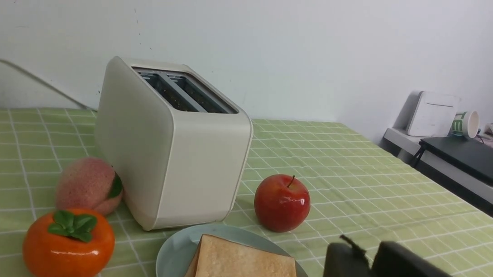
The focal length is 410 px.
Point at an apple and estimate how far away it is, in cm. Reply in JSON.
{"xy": [282, 195], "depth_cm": 54.9}
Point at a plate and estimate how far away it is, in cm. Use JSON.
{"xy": [178, 249], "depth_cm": 49.2}
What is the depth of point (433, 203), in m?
0.807
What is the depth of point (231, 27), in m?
0.826
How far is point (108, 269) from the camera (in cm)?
44.2
